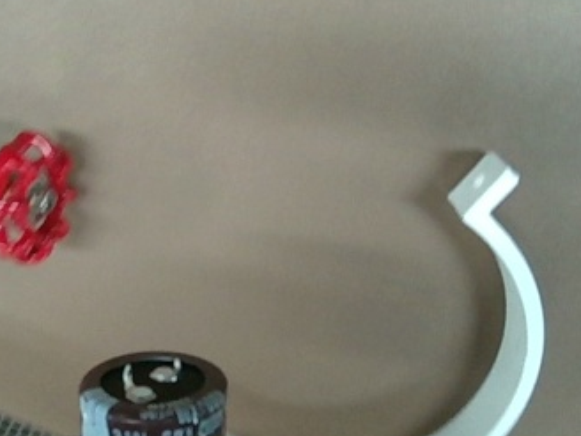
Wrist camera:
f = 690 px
1. Not the pixel distance, the real one: how far is the spot at pixel (144, 98) from the spot at pixel (57, 406)? No need to be exact. Spell it out.
six inches
2. In this photo, does the spot at pixel (358, 364) lie less than 20 inches from the point the shot was taken from? Return a boolean.
true
3. what's the real distance the spot at pixel (358, 364) to the spot at pixel (50, 202)
No need to be exact. Spell it out.
six inches
4. Which object lies further away from the lens, the spot at pixel (144, 98) or the spot at pixel (507, 350)?
the spot at pixel (507, 350)
